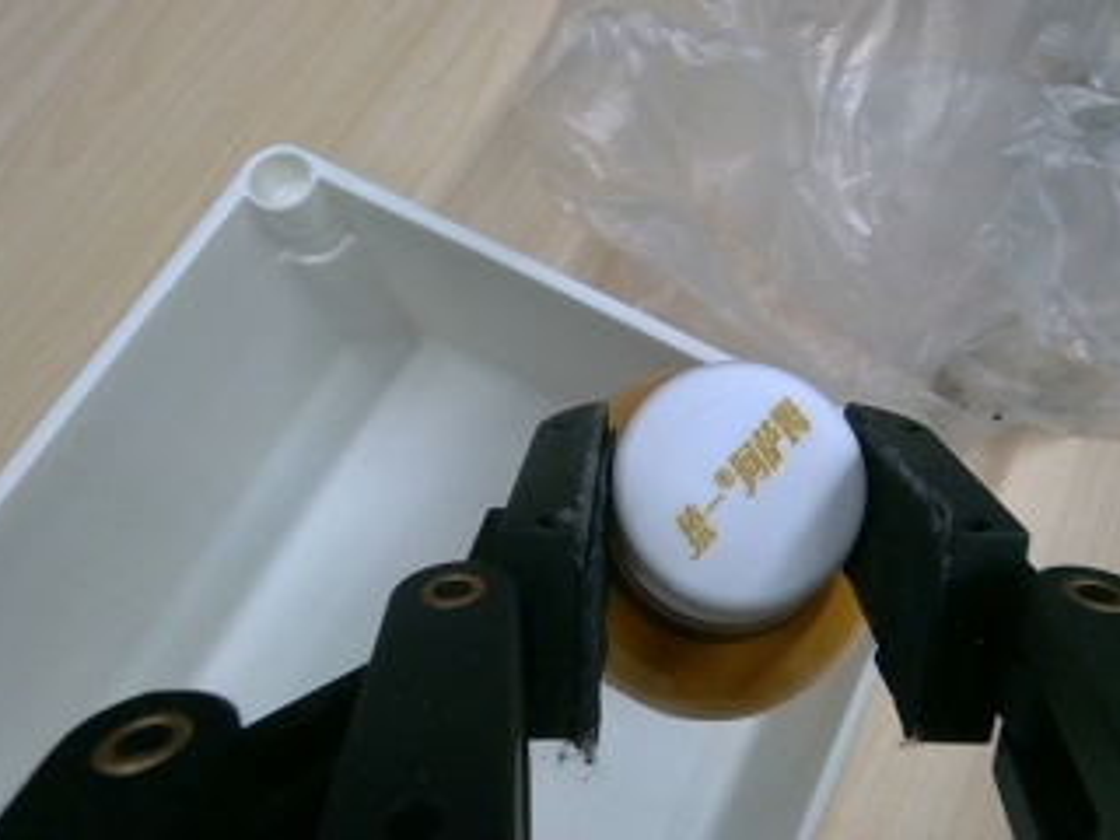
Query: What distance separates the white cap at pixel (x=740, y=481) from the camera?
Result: Depth: 0.09 m.
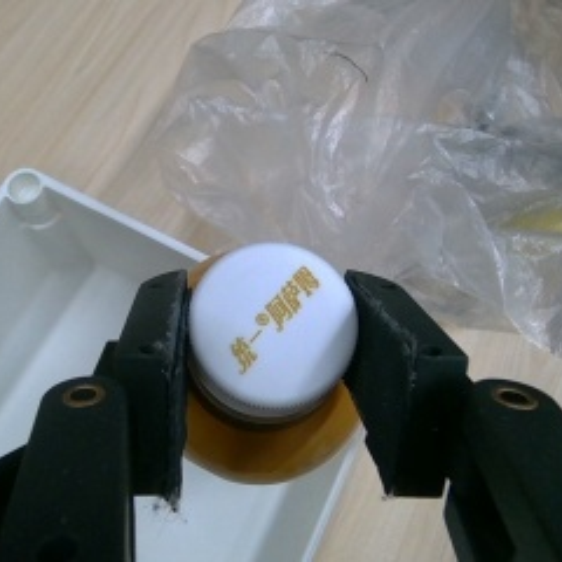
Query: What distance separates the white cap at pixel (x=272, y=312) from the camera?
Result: Depth: 0.09 m.
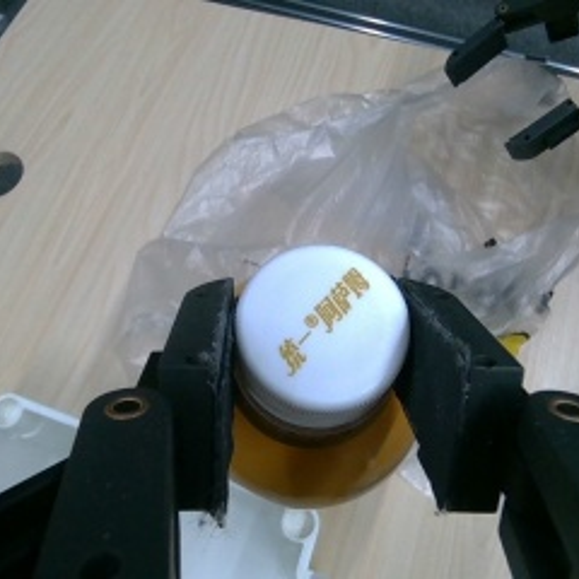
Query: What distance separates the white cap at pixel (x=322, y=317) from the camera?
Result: Depth: 0.09 m.
